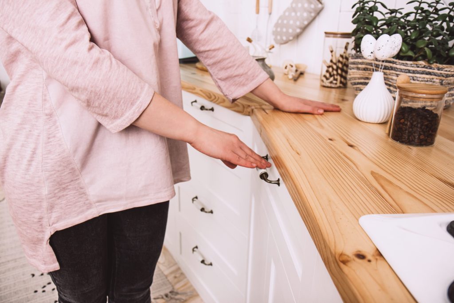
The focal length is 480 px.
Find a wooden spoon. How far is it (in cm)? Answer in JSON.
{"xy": [398, 81], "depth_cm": 103.1}
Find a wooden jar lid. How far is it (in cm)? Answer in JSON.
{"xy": [422, 88], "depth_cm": 93.7}
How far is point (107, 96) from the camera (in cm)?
81.5
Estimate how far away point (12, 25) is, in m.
0.792
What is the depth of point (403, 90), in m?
0.953
